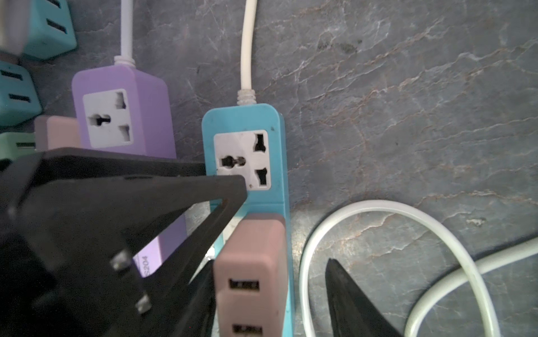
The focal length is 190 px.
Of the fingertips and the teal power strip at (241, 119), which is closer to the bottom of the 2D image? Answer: the fingertips
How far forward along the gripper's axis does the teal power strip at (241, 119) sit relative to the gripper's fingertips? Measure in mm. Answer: 49 mm
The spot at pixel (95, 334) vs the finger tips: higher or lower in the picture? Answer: lower
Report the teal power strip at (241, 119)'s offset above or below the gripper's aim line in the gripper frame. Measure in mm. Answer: up by 58 mm
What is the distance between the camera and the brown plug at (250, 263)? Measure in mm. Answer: 73 mm
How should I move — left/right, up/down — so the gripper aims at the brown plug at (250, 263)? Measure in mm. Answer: left by 7 mm / up by 23 mm
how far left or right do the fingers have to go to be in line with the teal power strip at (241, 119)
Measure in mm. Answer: left by 16 mm
